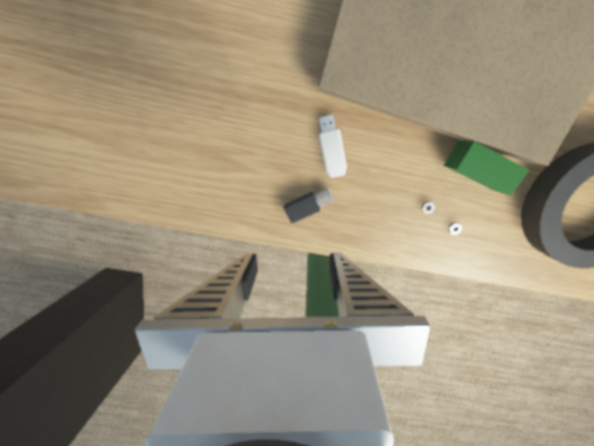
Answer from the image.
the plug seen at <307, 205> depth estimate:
24 centimetres
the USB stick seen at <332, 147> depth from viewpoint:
23 centimetres
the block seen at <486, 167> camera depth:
21 centimetres
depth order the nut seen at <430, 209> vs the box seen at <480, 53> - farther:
the nut
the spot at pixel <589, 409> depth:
144 centimetres
